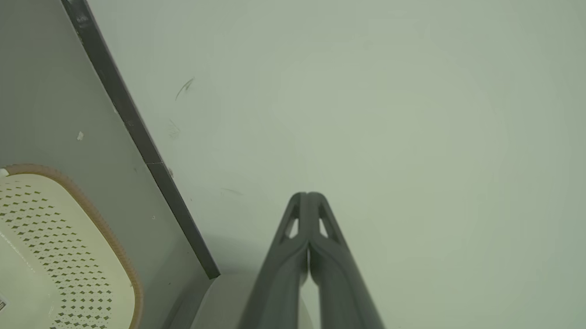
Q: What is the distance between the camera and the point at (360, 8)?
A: 32.8 centimetres
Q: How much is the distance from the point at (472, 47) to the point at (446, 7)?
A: 5.4 centimetres
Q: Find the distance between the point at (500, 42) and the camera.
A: 30.3 centimetres
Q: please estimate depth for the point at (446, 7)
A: 31.0 centimetres
